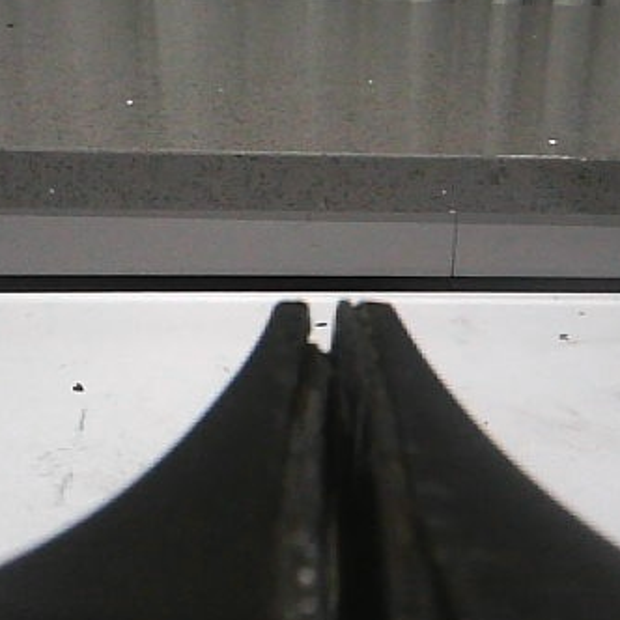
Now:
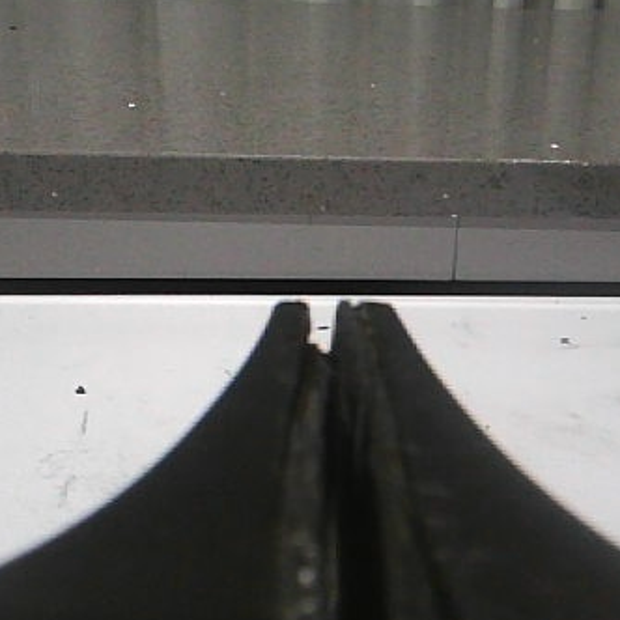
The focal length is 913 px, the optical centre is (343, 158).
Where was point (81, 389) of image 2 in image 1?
[79, 386]
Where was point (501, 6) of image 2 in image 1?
[499, 2]
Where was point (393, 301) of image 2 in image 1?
[392, 299]
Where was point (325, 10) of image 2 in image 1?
[324, 6]
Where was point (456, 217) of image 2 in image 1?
[455, 213]
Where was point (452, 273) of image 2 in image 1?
[451, 269]
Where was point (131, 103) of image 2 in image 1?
[129, 100]
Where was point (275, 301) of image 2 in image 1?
[274, 300]
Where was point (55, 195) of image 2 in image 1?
[52, 192]
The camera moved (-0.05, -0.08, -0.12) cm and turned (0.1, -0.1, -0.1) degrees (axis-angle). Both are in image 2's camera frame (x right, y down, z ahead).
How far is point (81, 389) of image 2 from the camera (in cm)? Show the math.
In image 1: (79, 386)
Lens distortion: small
Corrected for the turn = (79, 386) rotated by (-0.1, 0.1, 0.1) degrees = (80, 387)
Parallax in y = 387 - 389 = -2 px, too small to triangulate
Depth ≈ 49.1 cm
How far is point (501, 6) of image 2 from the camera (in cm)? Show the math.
In image 1: (499, 2)
Lens distortion: small
Corrected for the turn = (499, 2) rotated by (-0.1, 0.1, 0.1) degrees = (501, 4)
Parallax in y = 4 - 6 = -2 px, too small to triangulate
Depth ≈ 119.9 cm
